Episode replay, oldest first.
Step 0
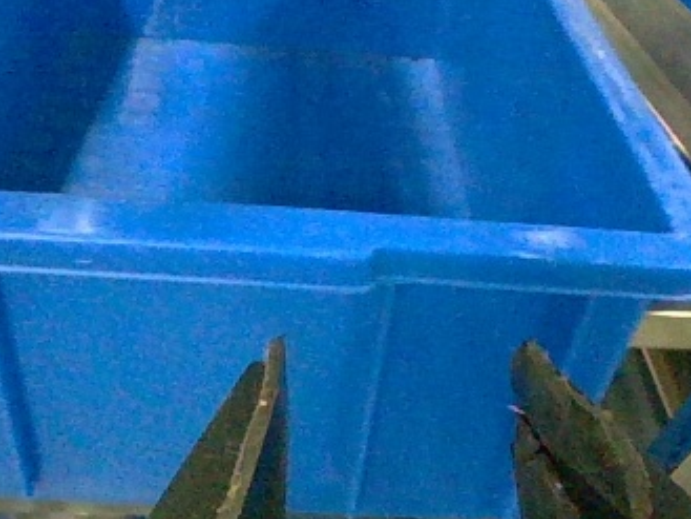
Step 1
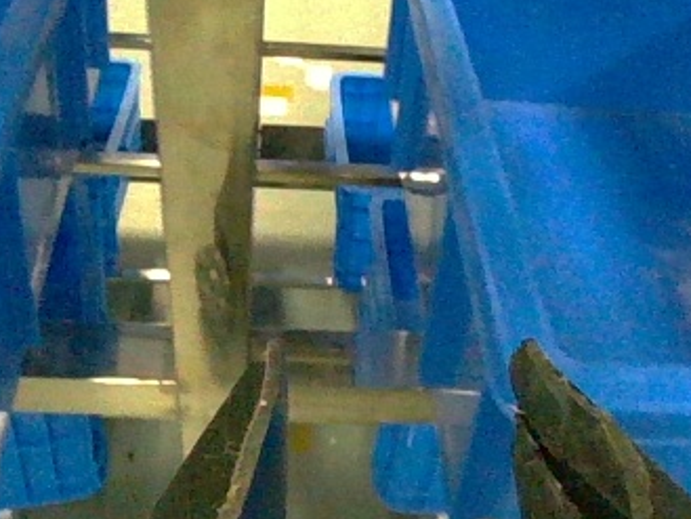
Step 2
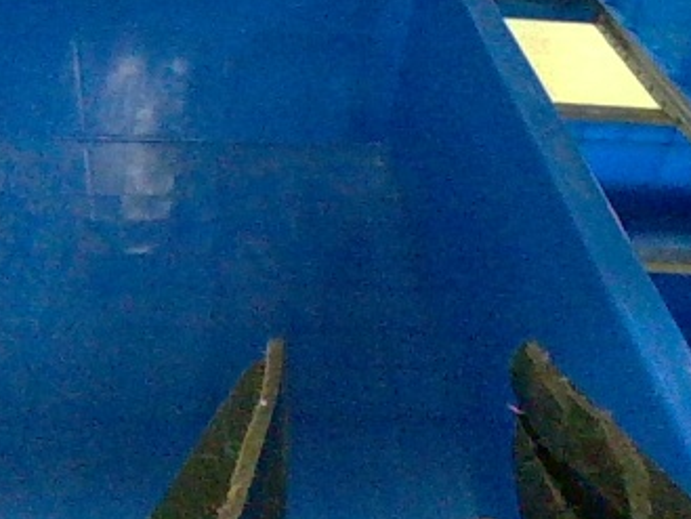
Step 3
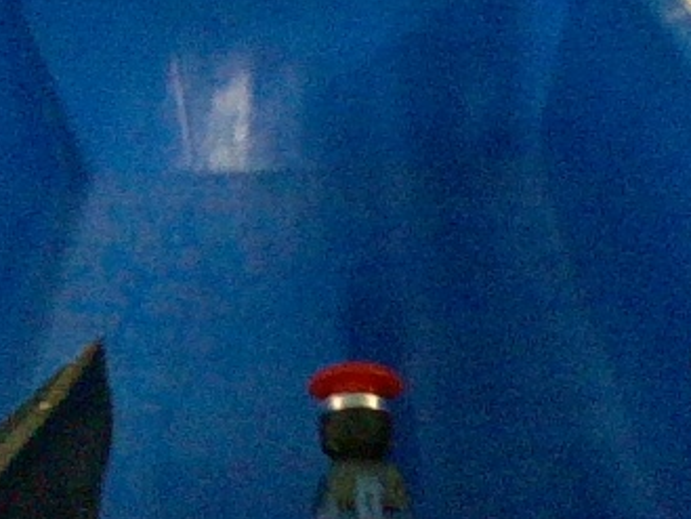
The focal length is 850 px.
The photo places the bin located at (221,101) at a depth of 52.5 cm.
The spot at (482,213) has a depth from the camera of 52.0 cm.
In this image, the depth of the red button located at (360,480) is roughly 36.4 cm.
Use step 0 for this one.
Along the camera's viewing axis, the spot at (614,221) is 32.4 cm out.
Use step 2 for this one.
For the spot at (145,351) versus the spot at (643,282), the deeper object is the spot at (145,351).
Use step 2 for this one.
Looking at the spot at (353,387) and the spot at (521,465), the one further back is the spot at (353,387).
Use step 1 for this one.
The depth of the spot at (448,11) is 43.9 cm.
